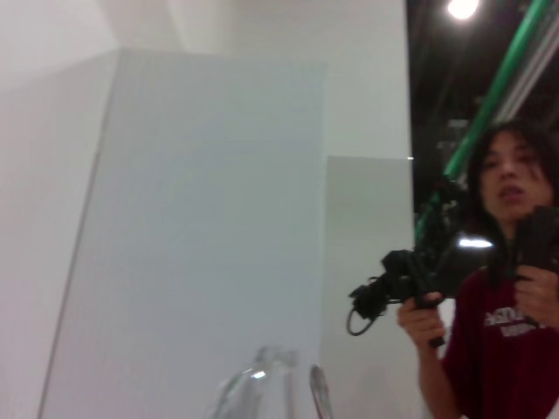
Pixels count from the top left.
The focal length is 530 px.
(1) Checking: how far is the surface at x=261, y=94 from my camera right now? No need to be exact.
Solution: approx. 95 centimetres
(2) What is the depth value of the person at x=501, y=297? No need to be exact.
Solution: approx. 112 centimetres
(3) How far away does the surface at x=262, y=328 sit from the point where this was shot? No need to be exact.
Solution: approx. 79 centimetres
